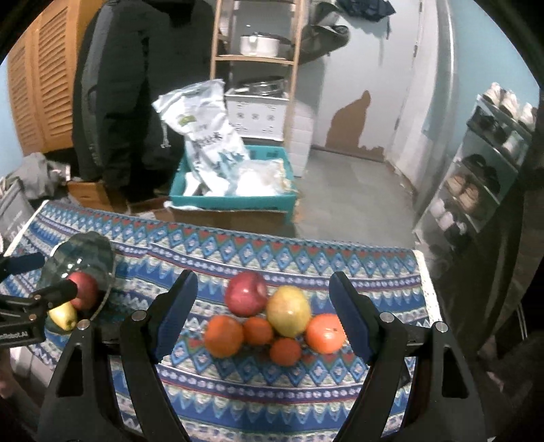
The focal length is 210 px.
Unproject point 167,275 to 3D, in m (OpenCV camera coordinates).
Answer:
(-0.172, 0.100, 0.341)

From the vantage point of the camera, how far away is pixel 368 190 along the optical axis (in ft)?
4.177

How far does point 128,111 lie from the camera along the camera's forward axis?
1.544 ft

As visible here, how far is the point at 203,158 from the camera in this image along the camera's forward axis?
57.6 centimetres

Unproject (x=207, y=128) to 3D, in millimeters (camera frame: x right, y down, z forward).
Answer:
(-170, -283, 588)

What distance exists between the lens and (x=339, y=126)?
146.9 cm

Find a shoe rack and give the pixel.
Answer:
(490,163)

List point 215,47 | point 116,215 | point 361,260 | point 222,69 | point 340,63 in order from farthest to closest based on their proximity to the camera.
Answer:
1. point 340,63
2. point 222,69
3. point 215,47
4. point 116,215
5. point 361,260

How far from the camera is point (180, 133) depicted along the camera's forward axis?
510 mm

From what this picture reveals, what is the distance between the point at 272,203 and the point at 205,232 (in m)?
0.226

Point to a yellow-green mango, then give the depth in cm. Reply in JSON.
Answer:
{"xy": [288, 310], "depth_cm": 28.3}

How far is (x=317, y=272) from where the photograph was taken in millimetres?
385

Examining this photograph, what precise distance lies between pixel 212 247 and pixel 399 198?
1400 mm

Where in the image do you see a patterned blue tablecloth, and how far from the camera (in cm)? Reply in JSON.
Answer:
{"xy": [306, 258], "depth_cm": 39.7}

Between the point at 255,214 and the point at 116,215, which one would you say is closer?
the point at 116,215

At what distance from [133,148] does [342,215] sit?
1027 mm

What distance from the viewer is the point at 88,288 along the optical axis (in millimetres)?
254

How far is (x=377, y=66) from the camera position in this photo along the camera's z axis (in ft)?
3.499

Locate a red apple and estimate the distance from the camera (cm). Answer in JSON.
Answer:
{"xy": [245, 293], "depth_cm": 29.1}

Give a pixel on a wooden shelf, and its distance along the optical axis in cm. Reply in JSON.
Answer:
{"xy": [253, 58], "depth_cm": 57.4}

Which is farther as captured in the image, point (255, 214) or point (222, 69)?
point (222, 69)

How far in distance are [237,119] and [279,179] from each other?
1.101ft
